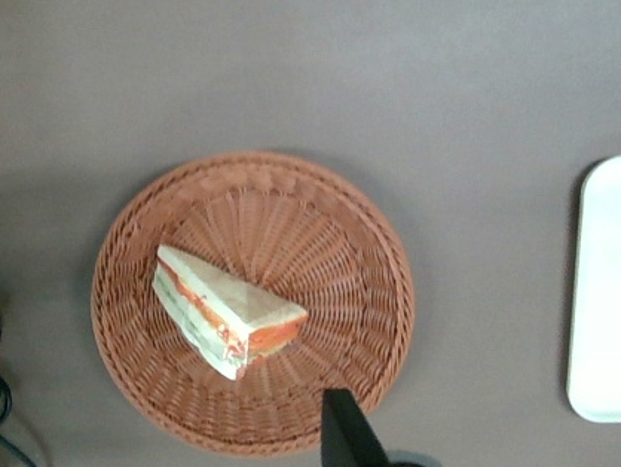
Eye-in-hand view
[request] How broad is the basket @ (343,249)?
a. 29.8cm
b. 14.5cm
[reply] a
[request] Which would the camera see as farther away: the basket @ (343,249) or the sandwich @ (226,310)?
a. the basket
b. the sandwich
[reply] a
